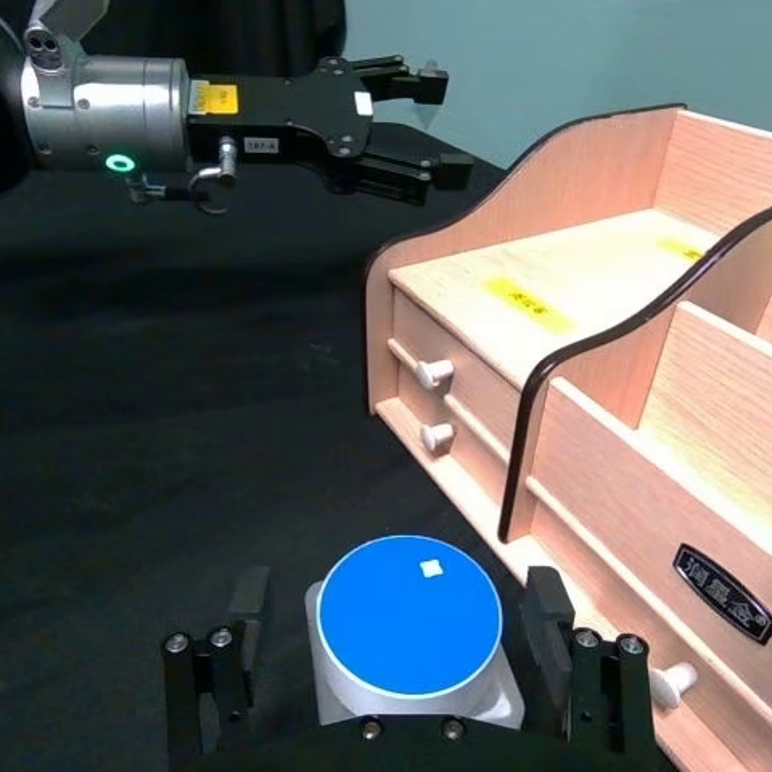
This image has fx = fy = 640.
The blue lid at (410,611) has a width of 5 cm.
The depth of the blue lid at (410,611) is 18 cm.
